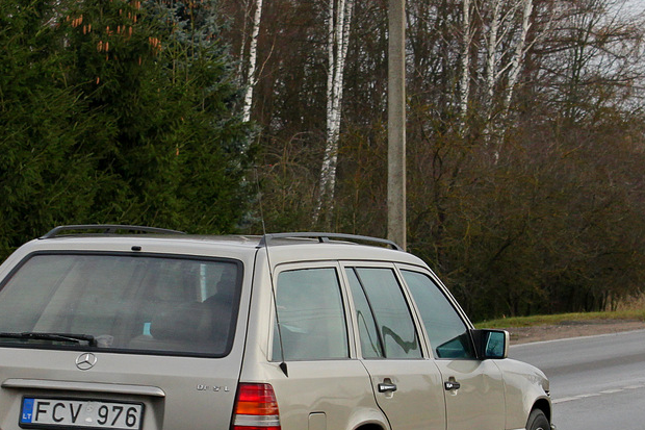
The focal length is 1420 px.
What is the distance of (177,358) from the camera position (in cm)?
612

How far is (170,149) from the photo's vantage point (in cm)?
2763

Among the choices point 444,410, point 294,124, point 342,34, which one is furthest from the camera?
point 294,124

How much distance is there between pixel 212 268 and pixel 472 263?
96.6 ft

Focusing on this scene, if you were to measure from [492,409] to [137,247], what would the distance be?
245cm

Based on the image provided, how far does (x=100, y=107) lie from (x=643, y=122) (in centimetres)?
2471

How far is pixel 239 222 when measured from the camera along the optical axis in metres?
30.9

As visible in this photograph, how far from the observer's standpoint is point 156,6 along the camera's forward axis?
3251 centimetres

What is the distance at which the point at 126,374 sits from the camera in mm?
6088

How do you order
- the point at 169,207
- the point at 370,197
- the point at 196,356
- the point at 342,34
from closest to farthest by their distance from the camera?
1. the point at 196,356
2. the point at 169,207
3. the point at 370,197
4. the point at 342,34

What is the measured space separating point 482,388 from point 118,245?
7.73ft

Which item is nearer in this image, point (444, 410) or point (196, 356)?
point (196, 356)

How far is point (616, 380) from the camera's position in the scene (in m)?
18.3

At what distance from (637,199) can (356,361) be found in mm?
34996

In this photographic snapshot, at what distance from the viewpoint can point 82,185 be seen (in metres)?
25.0

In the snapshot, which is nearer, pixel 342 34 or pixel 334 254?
pixel 334 254

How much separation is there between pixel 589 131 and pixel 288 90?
637 inches

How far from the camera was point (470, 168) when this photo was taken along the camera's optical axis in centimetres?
3492

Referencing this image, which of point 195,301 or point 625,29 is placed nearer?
point 195,301

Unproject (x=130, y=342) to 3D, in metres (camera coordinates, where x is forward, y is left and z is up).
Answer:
(6.27, 0.85, -0.56)

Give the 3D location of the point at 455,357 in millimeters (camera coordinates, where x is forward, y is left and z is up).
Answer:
(7781, -716, -772)

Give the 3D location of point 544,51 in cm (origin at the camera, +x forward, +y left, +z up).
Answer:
(5085, -778, 574)

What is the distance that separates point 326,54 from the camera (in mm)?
53628
